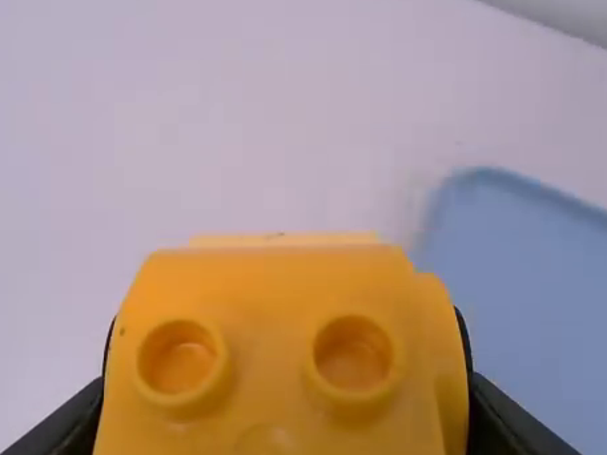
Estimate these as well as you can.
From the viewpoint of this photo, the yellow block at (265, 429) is 0.066 m away.
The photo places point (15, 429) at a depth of 0.204 m.
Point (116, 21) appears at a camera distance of 0.308 m.
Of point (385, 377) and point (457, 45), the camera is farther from point (457, 45).
